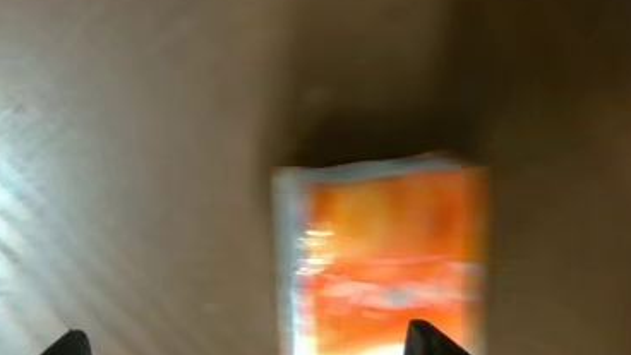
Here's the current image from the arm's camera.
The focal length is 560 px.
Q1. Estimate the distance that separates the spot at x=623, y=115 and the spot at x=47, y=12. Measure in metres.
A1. About 0.184 metres

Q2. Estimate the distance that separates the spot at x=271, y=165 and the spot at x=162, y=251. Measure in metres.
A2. About 0.044 metres

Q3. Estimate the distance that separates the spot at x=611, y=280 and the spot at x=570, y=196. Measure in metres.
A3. About 0.036 metres

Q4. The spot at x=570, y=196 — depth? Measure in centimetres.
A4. About 19.8 centimetres

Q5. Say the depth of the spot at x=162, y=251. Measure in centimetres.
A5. About 17.1 centimetres

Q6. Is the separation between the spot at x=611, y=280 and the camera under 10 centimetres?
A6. No

